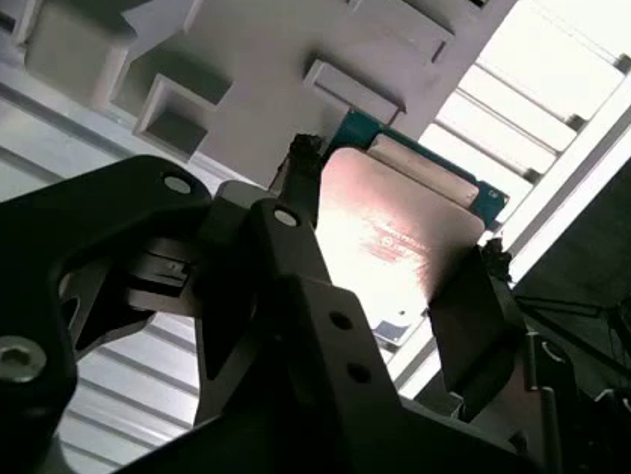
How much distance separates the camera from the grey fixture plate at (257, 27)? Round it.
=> roughly 13 in
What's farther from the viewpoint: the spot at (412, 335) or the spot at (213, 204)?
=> the spot at (412, 335)
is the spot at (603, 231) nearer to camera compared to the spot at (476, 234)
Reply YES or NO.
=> NO
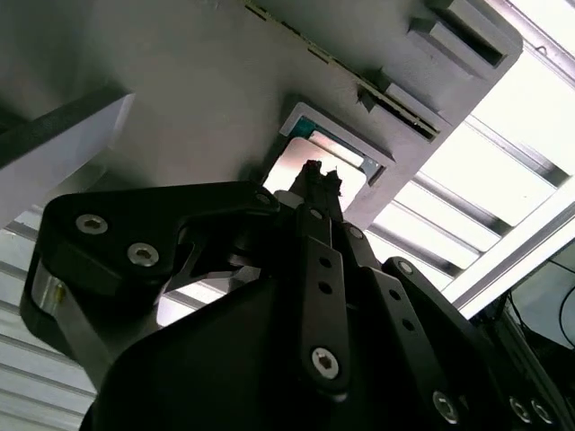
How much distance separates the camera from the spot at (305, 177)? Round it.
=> roughly 6 in
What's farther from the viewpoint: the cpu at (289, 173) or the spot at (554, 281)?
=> the spot at (554, 281)
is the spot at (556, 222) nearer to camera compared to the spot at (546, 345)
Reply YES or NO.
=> YES
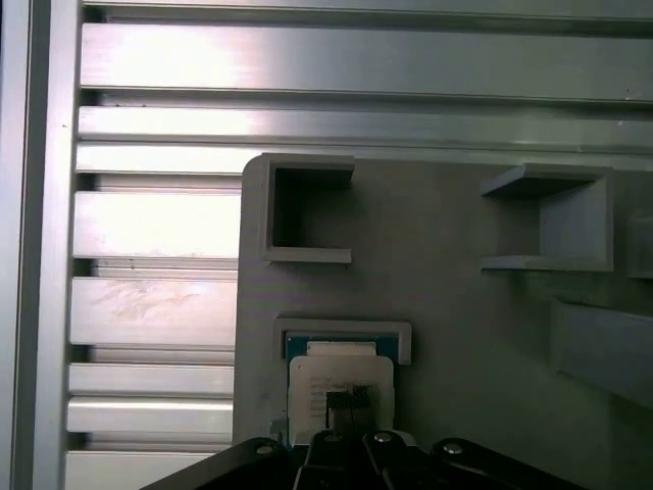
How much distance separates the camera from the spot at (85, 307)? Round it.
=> roughly 7 in
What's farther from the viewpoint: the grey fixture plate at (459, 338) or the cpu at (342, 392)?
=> the grey fixture plate
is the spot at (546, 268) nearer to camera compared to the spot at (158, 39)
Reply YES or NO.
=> YES
